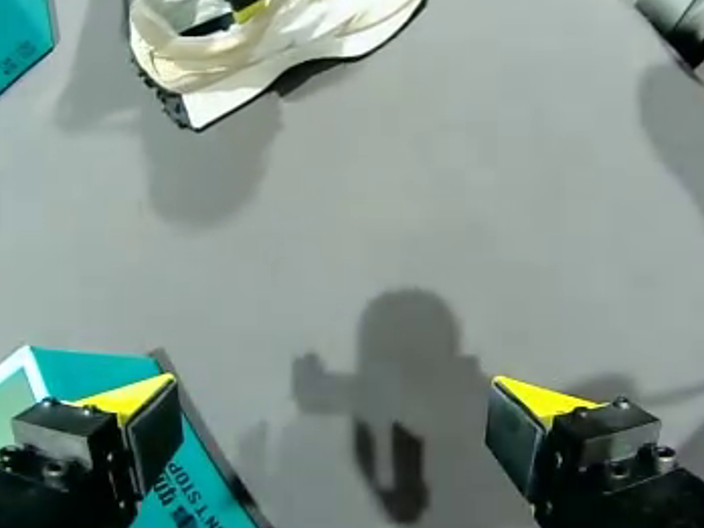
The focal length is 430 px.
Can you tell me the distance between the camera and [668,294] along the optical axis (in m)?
0.293

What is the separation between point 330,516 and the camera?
0.894ft

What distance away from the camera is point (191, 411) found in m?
0.292

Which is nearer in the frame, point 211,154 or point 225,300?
point 225,300

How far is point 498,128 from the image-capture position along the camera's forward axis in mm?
330

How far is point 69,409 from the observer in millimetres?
71

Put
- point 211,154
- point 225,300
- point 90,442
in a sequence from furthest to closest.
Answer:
1. point 211,154
2. point 225,300
3. point 90,442

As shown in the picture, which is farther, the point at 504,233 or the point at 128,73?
the point at 128,73

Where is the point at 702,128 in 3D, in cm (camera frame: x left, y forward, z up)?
(-37.4, 32.3, 13.5)

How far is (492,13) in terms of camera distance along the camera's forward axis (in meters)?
0.358

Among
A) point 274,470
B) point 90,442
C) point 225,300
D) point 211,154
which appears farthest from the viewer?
point 211,154

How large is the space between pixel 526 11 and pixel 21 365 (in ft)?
1.653

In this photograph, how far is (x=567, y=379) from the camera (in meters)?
0.285

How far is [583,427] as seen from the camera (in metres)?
0.070

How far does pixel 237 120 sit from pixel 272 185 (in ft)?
0.234

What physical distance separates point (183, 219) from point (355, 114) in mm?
165

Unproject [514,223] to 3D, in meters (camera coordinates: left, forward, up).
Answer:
(-0.125, 0.313, 0.030)

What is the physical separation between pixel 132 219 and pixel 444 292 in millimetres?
258

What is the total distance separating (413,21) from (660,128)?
26.8 centimetres

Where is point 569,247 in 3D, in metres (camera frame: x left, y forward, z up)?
(-0.171, 0.307, 0.010)

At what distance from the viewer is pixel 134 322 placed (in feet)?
1.011

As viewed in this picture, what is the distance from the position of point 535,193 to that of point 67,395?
13.61 inches

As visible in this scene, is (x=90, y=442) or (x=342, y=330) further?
(x=342, y=330)
